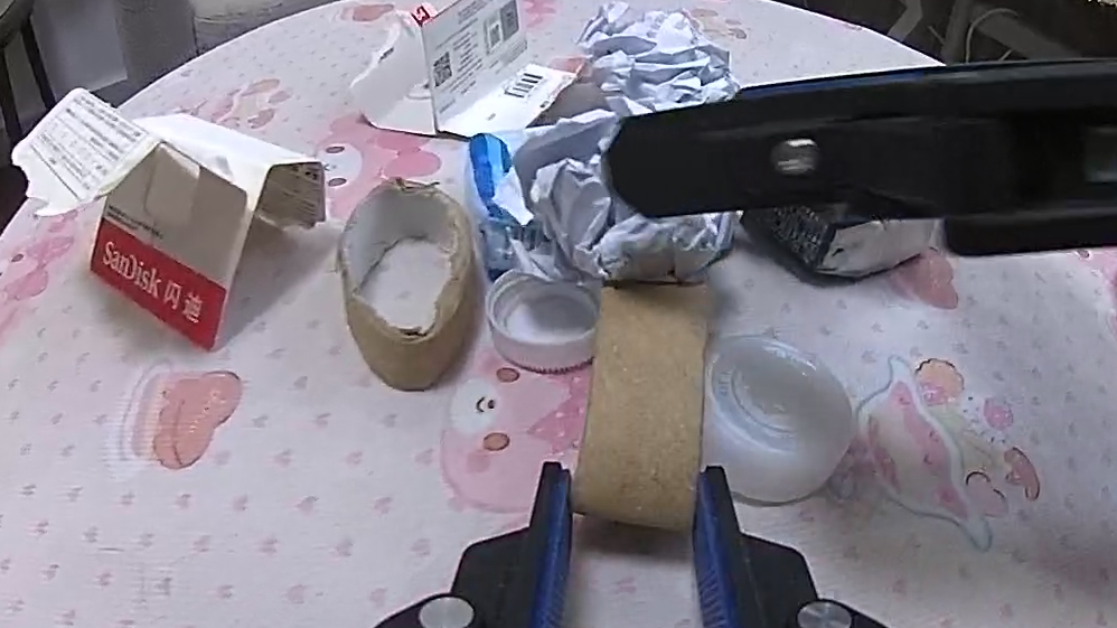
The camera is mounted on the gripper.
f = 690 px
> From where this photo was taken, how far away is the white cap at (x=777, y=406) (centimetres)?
14.4 cm
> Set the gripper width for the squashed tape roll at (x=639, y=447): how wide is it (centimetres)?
2.0 cm
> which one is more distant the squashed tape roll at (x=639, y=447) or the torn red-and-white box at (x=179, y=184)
the torn red-and-white box
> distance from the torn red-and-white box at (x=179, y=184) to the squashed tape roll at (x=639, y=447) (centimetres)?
14.5 cm
